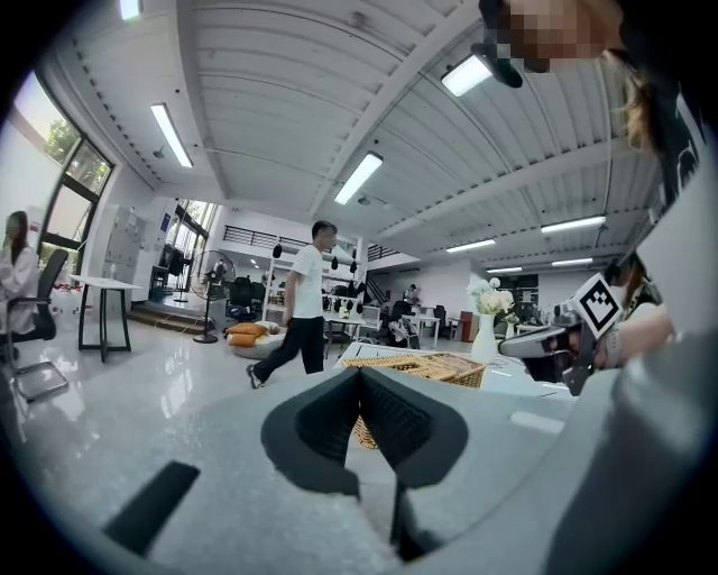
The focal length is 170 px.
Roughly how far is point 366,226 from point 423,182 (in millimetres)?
2097

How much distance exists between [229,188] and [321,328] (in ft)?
11.776

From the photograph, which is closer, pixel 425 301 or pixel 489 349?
pixel 489 349

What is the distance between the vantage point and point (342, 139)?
5.766 feet

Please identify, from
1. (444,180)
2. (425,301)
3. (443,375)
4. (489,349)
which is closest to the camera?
(443,375)

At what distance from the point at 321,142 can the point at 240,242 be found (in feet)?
14.838

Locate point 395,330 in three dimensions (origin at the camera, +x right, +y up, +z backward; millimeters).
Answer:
(744, -967, -3373)

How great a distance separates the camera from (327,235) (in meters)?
1.554

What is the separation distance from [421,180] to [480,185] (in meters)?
0.960

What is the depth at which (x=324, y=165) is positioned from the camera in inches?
88.75

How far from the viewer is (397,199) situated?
296.1 centimetres

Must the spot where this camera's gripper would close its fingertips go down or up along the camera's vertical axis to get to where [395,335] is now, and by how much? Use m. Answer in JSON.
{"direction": "down", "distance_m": 1.002}

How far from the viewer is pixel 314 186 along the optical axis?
2.822 meters

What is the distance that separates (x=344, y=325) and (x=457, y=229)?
3.382 metres

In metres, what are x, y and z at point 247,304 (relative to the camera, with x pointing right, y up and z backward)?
(-2.217, -0.419, -2.994)

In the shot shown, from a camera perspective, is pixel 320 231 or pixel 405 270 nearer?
pixel 320 231

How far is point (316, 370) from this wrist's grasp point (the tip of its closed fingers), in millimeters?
1746

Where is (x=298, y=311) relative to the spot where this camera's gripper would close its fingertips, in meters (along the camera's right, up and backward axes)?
(-0.522, -0.184, -1.279)

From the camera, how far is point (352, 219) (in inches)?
158.13

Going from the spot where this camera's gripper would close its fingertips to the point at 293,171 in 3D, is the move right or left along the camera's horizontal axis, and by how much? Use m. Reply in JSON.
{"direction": "left", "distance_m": 1.095}

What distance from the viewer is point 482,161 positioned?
1656 millimetres

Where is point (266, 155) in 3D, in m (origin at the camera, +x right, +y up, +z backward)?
(-1.404, 1.944, -2.012)

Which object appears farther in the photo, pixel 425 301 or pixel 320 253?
pixel 425 301

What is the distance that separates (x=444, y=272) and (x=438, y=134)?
476.8 cm

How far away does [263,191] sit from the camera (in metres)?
2.973

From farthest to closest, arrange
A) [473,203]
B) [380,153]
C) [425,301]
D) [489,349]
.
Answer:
[425,301] > [473,203] > [380,153] > [489,349]

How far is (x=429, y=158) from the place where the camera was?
6.185 feet
